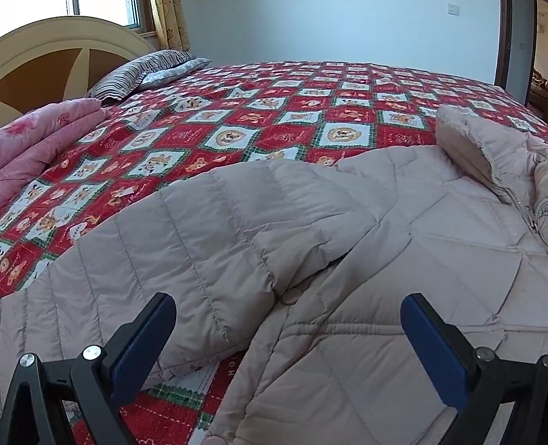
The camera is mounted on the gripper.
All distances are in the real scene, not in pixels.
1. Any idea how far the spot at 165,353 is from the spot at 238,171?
15.8cm
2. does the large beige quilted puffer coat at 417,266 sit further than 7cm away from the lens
Yes
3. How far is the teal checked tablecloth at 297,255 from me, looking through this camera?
I don't see a teal checked tablecloth.
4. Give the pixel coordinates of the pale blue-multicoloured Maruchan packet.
The camera can't see the pale blue-multicoloured Maruchan packet from here.
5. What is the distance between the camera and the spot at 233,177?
22.9cm
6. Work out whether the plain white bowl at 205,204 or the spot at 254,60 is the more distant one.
I don't see the plain white bowl anywhere in the frame.
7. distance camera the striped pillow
98.9cm
